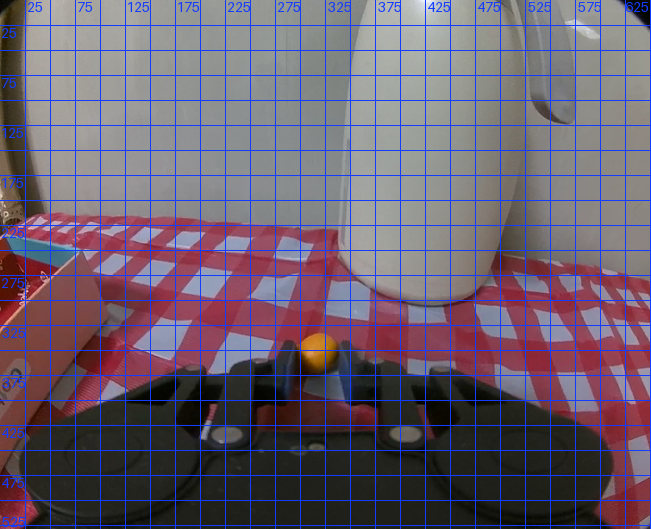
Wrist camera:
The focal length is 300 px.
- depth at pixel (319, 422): 135 millimeters
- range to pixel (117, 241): 281 millimeters
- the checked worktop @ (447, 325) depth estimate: 189 millimeters
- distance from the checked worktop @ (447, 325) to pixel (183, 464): 183 millimeters
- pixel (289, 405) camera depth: 143 millimeters
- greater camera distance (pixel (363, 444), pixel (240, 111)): Pixel (240, 111)
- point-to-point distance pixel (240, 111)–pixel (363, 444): 332 millimeters
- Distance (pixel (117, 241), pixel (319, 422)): 286 millimeters
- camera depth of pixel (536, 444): 44 millimeters
